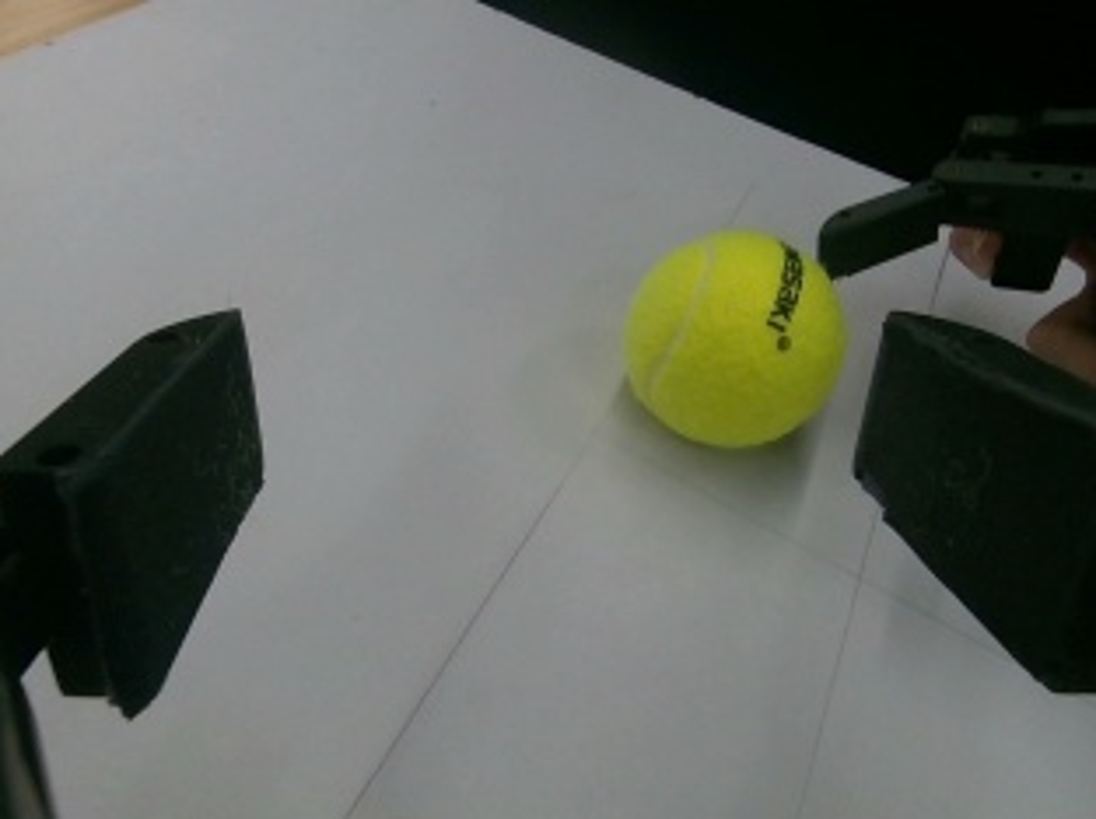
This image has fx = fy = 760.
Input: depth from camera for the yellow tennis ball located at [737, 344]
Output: The yellow tennis ball located at [737, 344] sits about 21 centimeters away.
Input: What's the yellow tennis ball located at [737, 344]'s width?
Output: Just about 6 centimeters.
